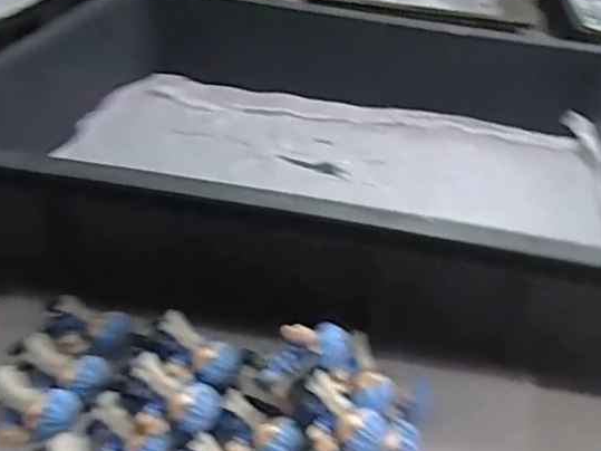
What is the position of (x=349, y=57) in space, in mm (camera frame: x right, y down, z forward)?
(61, -200, 745)

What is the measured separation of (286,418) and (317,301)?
0.349 ft

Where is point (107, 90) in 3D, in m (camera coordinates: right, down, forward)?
(-0.206, -0.149, 0.739)

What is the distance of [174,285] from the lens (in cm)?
52.7

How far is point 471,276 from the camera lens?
1.349 ft

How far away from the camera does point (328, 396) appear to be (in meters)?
0.388

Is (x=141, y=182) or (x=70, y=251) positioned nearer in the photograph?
(x=141, y=182)

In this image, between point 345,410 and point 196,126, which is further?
point 196,126

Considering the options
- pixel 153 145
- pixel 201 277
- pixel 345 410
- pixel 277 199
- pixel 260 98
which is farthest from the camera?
pixel 260 98

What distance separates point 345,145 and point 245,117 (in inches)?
4.81

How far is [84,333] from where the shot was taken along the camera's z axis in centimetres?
47.4

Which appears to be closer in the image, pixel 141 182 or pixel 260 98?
pixel 141 182

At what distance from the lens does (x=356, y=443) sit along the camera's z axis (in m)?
0.373

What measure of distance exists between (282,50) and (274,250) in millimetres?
378

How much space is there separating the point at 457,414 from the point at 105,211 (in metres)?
0.281

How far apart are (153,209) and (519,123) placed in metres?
0.510

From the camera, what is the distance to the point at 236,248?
0.464m

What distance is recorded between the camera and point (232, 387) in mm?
424

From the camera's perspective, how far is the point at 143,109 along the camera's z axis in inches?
29.05

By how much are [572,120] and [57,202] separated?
544 mm

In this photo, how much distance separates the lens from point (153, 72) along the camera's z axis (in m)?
0.791

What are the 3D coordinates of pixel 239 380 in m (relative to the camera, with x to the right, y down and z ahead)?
(-0.037, 0.100, 0.425)

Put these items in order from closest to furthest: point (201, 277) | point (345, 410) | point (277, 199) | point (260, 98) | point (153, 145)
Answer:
point (345, 410)
point (277, 199)
point (201, 277)
point (153, 145)
point (260, 98)
